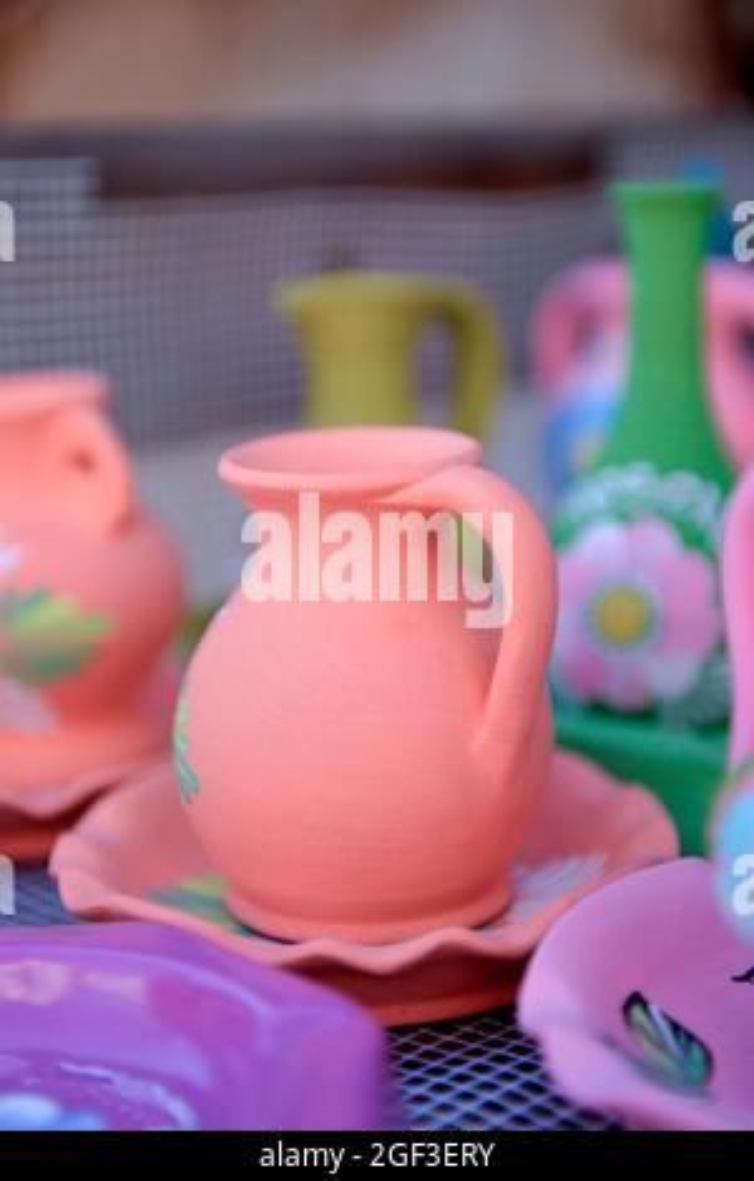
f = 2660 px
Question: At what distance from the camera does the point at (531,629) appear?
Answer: ~0.610 meters

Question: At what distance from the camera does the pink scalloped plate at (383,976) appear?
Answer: ~0.614 meters

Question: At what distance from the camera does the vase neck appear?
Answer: ~0.775 meters

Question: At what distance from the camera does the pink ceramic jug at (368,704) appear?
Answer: ~0.620 meters

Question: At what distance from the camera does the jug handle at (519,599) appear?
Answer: ~0.610 meters

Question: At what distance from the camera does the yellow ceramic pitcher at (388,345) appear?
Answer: ~0.819 meters

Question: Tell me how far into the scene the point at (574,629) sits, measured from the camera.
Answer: ~0.755 meters

